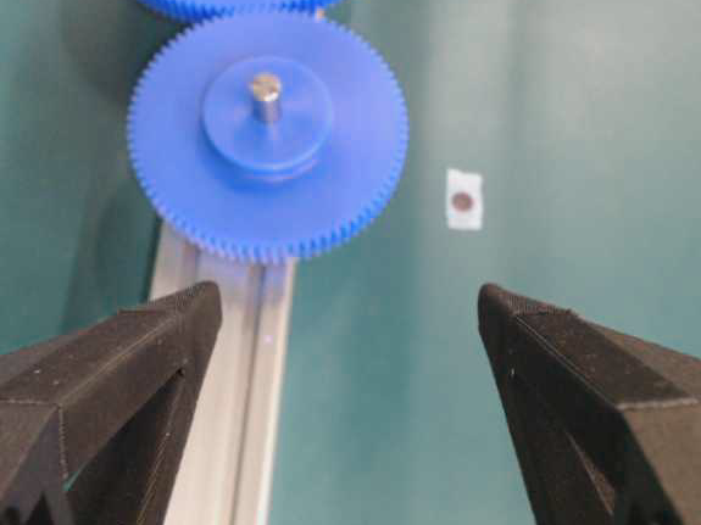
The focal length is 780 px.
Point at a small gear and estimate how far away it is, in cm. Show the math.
Position in the image: (270, 124)
Endpoints: (128, 137), (407, 137)
Apparent size = 407 - 128 = 279 px
True size: about 12.1 cm
Distance = focal length * true size / apparent size = 780 * 12.1 / 279 = 33.8 cm
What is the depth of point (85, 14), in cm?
42.0
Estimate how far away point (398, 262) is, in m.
0.38
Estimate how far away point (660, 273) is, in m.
0.39
